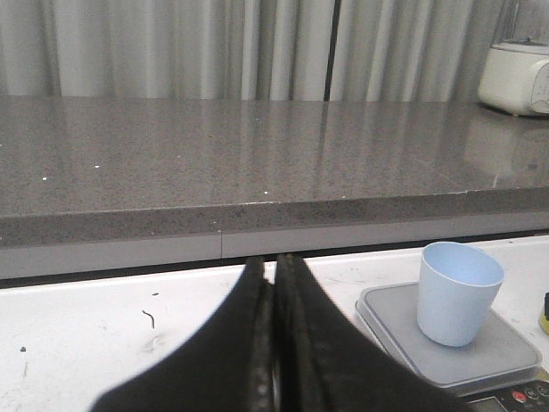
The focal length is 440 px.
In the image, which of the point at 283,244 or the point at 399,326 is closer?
the point at 399,326

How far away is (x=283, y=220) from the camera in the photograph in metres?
0.602

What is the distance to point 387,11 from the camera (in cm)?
114.9

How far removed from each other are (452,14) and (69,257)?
3.924 ft

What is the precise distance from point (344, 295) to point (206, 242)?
0.196 metres

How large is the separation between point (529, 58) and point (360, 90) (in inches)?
17.09

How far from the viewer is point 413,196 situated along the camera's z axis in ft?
2.094

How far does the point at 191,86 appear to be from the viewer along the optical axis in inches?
44.97

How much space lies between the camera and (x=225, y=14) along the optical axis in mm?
1080

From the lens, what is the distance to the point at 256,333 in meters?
0.081

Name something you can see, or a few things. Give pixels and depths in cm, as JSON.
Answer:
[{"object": "cup", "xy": [457, 293], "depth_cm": 40.1}, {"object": "white appliance", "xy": [527, 67], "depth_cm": 111.8}]

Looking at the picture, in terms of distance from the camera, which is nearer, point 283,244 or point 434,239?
point 283,244

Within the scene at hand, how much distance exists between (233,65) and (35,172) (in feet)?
2.167

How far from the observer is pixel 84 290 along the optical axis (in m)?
0.545

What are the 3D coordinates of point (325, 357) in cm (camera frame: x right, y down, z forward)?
(0.8, 2.5, 7.3)

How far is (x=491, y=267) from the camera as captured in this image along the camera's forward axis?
1.409 ft

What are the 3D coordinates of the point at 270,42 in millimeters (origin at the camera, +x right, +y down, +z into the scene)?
(-11, -432, 1143)
